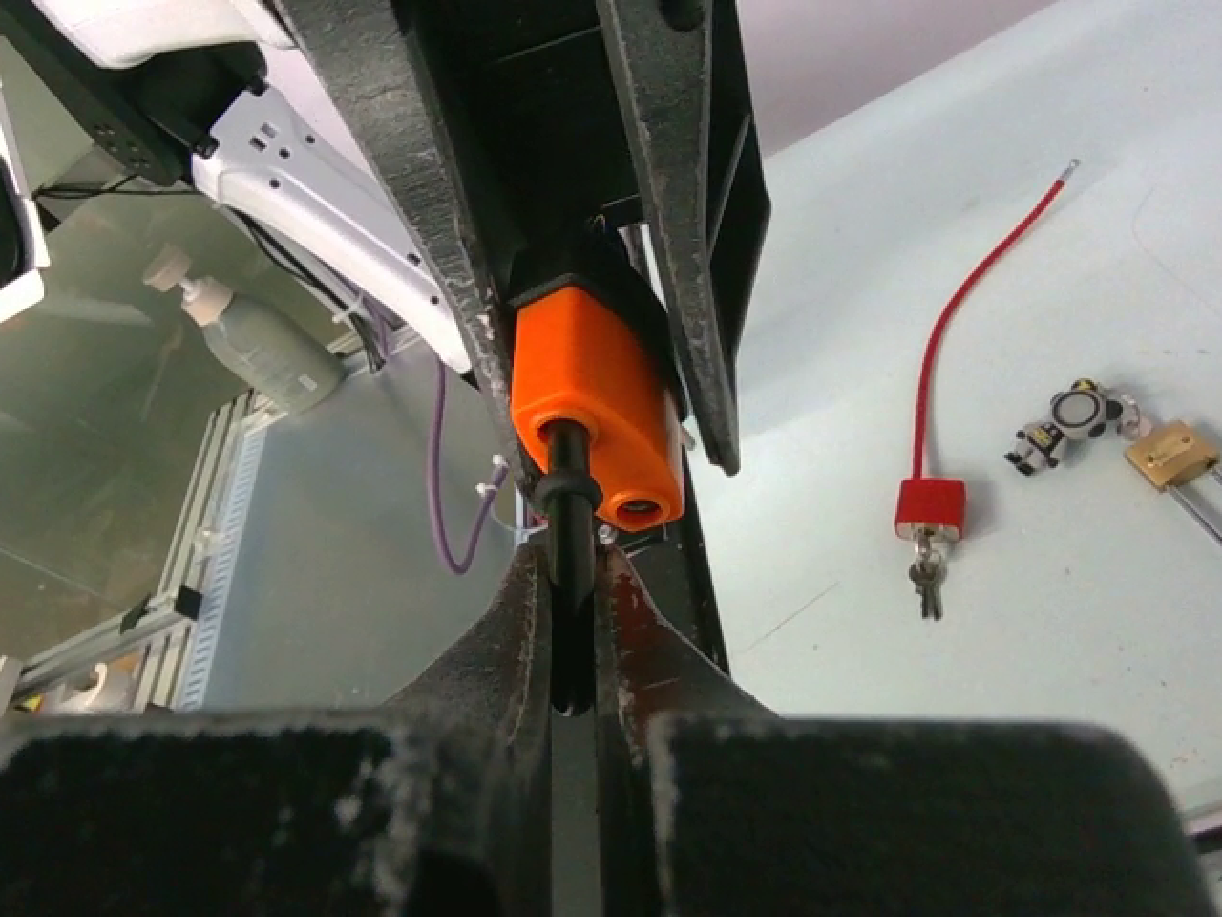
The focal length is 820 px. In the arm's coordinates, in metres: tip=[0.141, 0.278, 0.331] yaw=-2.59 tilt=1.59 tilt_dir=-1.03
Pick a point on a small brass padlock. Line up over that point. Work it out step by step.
Small brass padlock: pixel (1173, 453)
Going straight down, the gripper lands at: (937, 906)
Offset right in the image ≈ 0.164 m
Offset up in the image ≈ 0.176 m
Image right, in the arm's axes = (cos(yaw), sin(yaw)) = (cos(-2.59), sin(-2.59)) = (-0.852, -0.524)
Image up, in the arm's axes = (-sin(yaw), cos(yaw)) = (0.524, -0.852)
Move = offset right × image right + offset up × image up = 0.164 × (-0.852, -0.524) + 0.176 × (0.524, -0.852) = (-0.048, -0.236) m
New position = tip + move = (0.141, 0.278) + (-0.048, -0.236) = (0.093, 0.042) m
Length of the move = √((-0.048)² + (-0.236)²) = 0.241 m
Lined up before the move (within 0.02 m)? 0.241 ≥ 0.02, so no
